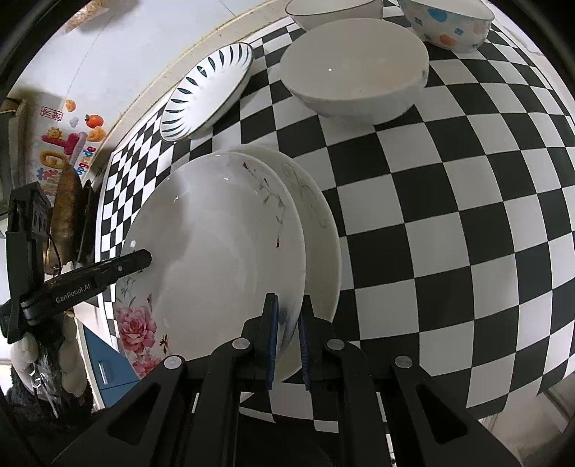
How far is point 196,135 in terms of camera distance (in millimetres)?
249

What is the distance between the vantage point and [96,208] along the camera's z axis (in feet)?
1.30

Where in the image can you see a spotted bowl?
(449,21)

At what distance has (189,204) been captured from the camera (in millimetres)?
177

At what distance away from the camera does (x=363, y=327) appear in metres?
0.14

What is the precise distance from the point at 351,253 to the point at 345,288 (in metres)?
0.03

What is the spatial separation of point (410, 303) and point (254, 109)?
0.23m

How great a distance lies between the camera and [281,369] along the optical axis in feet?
0.40

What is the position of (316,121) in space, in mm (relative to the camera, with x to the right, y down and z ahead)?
(26, -107, 172)

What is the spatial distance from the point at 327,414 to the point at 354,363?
0.12m

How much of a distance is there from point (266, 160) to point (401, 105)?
4.00 inches

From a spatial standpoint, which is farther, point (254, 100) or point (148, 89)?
point (148, 89)

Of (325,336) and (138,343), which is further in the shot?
(138,343)

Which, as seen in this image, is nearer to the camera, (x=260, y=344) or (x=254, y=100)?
(x=260, y=344)

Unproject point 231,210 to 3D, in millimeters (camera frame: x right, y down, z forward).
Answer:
(-41, -25, 162)

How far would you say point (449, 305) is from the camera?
114 mm

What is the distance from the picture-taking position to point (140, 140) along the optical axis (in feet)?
1.15

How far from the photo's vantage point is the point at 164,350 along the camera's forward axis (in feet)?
0.53

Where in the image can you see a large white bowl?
(354, 68)
